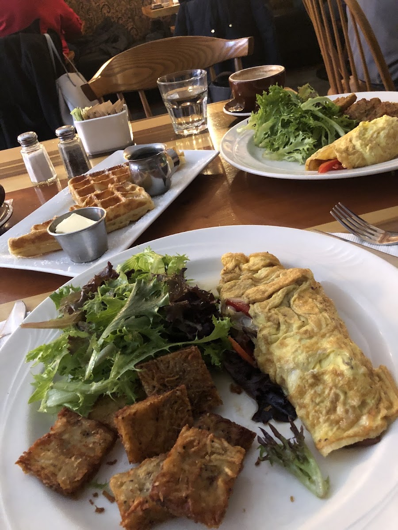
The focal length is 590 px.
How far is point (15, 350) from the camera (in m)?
0.513
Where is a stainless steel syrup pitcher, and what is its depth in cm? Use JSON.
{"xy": [151, 166], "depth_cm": 68.0}
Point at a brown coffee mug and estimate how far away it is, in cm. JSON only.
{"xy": [254, 84], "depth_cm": 80.6}
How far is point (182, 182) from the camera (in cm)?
69.5
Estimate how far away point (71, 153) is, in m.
0.793
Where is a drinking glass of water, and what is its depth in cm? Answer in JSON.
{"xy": [185, 100], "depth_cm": 84.1}
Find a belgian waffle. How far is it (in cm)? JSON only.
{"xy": [101, 196], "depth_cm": 70.2}
